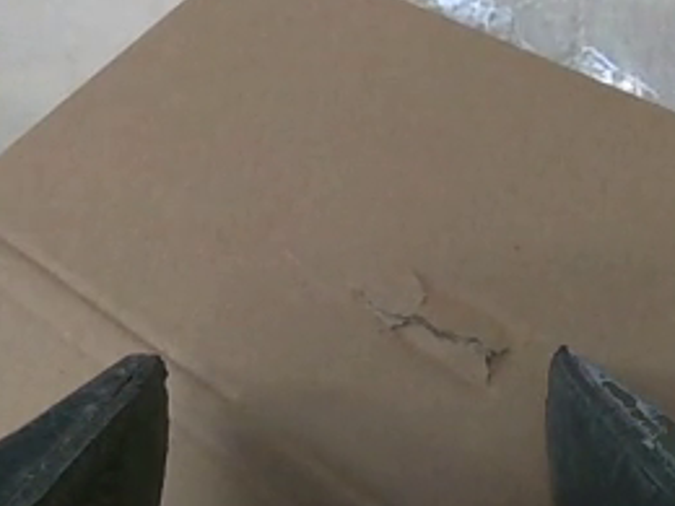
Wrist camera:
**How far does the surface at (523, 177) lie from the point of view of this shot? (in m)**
0.177

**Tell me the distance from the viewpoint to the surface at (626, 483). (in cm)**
10.2

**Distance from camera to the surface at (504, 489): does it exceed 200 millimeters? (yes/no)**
no

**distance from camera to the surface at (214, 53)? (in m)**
0.209

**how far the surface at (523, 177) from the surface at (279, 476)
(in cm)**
6.6

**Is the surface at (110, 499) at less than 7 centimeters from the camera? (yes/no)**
no

